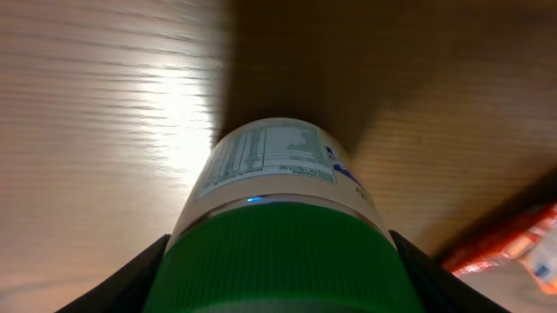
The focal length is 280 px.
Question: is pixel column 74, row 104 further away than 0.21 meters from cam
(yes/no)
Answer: No.

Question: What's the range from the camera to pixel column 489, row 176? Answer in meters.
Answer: 0.154 meters.

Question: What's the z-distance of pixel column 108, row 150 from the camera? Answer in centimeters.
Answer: 12.8 centimeters.

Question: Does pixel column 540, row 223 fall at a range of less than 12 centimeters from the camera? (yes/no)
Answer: No.

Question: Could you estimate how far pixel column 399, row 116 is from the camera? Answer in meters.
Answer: 0.127 meters.

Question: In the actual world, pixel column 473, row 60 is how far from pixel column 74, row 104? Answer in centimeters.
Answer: 16.3 centimeters.

